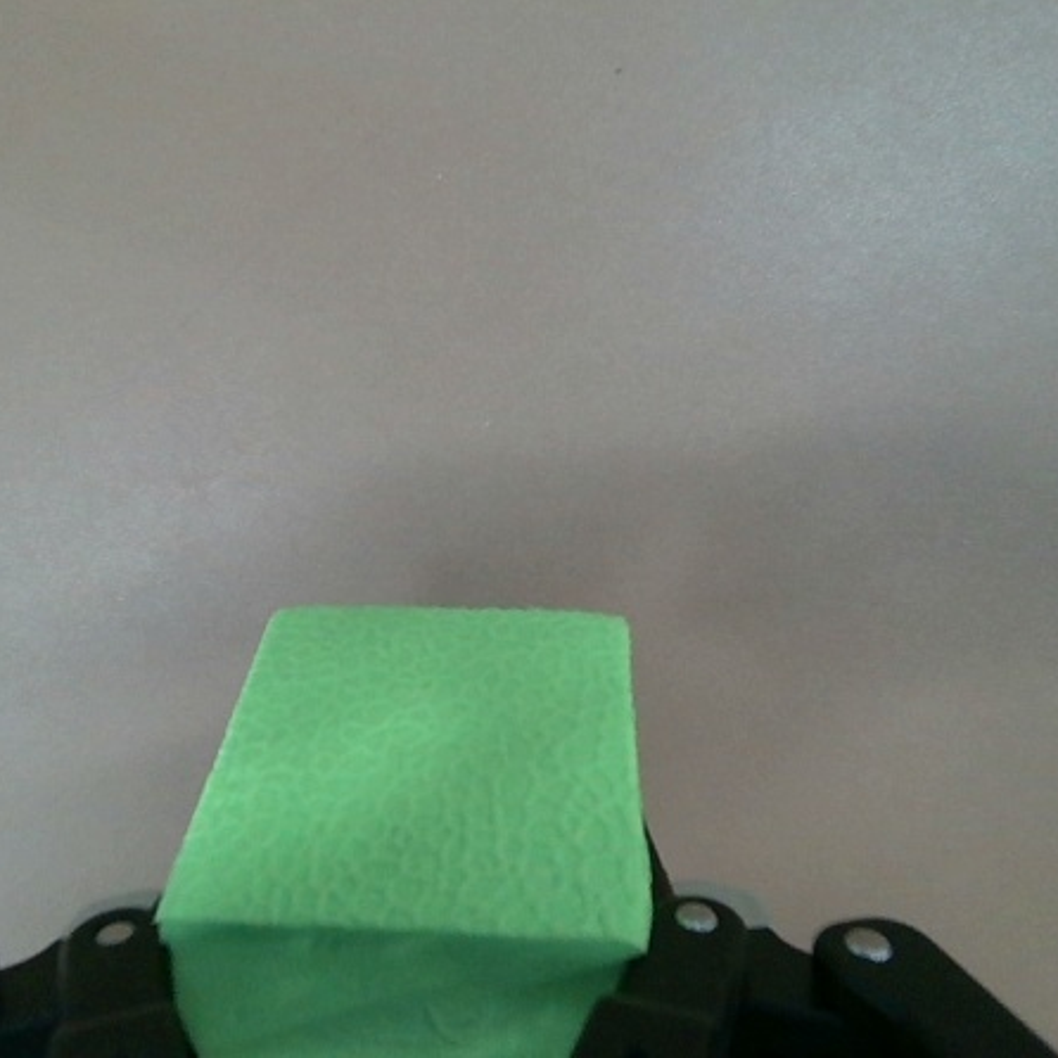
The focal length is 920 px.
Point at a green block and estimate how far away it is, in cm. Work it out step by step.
Location: (411, 874)
Opposite edges: (188, 832), (641, 832)
Apparent size = 641 - 188 = 453 px
Actual size ~ 5.6 cm
Distance from the camera = focal length * actual size / apparent size = 920 * 5.6 / 453 = 11.4 cm
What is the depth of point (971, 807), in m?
0.278
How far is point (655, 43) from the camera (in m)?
0.264
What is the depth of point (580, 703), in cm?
13.2
